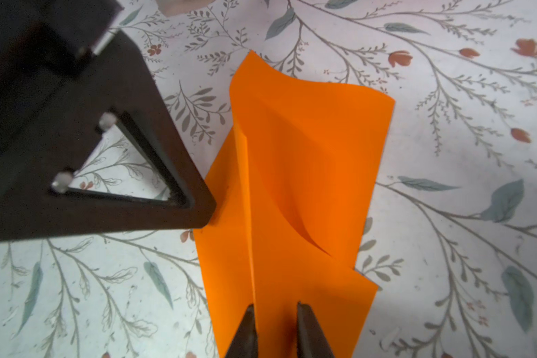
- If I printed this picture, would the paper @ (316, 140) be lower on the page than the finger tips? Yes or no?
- no
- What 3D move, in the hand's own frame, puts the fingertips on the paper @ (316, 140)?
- 23 millimetres right, then 50 millimetres up, then 70 millimetres forward
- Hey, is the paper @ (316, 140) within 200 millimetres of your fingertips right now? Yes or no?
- yes
